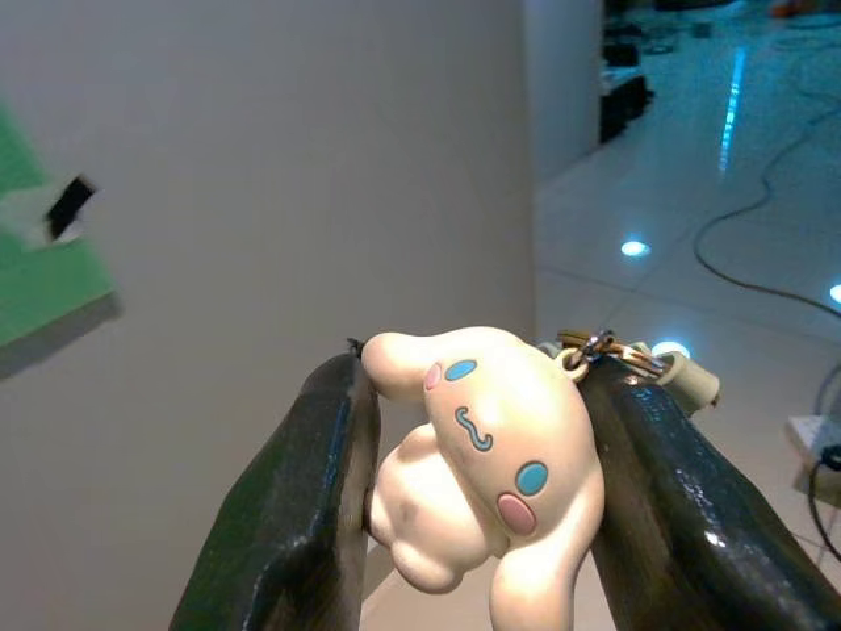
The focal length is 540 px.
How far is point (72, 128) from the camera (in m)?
0.401
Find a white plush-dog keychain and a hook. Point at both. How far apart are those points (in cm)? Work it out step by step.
White plush-dog keychain: at (473, 460), depth ≈ 7.3 cm
Hook: at (65, 212), depth ≈ 41.1 cm
Gap across the image ≈ 30.0 cm
Depth gap = 41.1 - 7.3 = 33.8 cm
Distance = √(gap across the image² + depth gap²) = √(30.0² + 33.8²) = 45.2 cm
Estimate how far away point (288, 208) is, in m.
0.563
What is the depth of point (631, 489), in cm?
7.0
